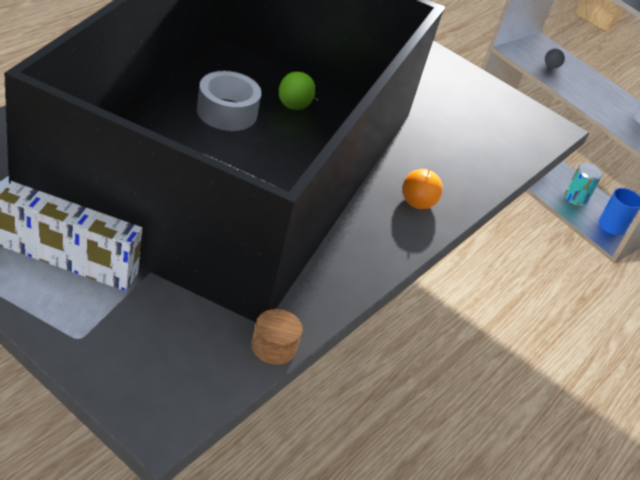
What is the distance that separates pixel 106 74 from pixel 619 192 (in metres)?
1.73

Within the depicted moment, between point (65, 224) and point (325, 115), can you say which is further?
point (325, 115)

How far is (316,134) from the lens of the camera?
151.1 centimetres

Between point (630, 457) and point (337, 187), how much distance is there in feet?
3.82

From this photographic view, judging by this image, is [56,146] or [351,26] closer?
[56,146]

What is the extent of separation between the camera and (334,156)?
3.739 ft

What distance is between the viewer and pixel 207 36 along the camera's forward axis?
1620mm

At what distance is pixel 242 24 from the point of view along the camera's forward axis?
1.63 m

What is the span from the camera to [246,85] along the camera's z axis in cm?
150.2

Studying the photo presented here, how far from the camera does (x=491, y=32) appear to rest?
11.049 feet

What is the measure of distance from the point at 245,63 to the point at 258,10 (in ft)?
0.32

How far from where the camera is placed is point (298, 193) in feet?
3.44

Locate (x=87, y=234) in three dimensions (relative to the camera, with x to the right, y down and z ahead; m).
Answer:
(-0.293, -0.007, 1.127)

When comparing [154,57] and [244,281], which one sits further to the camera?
[154,57]

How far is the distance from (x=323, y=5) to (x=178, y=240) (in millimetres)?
594

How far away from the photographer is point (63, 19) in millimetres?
2842

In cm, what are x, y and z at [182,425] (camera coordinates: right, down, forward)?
(-16.1, 21.7, 104.5)
